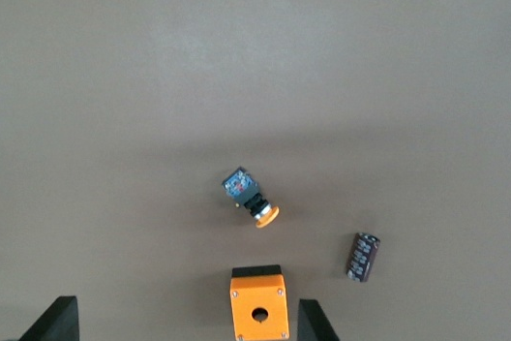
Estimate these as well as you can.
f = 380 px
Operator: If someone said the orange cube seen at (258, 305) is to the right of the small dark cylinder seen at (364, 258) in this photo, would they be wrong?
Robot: yes
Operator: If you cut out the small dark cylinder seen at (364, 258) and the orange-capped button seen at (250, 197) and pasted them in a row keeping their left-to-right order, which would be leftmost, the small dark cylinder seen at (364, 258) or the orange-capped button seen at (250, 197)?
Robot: the orange-capped button
